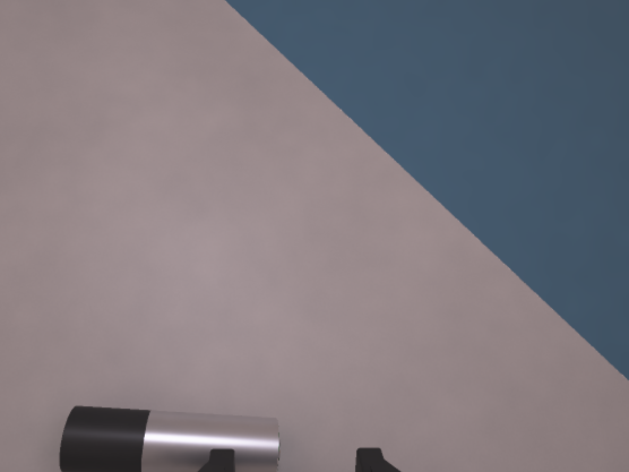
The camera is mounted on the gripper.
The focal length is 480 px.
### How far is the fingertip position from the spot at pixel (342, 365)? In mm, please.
51 mm

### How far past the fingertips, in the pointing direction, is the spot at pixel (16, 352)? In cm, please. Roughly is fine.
4 cm

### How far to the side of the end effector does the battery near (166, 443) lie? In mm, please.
41 mm left

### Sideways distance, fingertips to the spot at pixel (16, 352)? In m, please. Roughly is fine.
0.10 m left

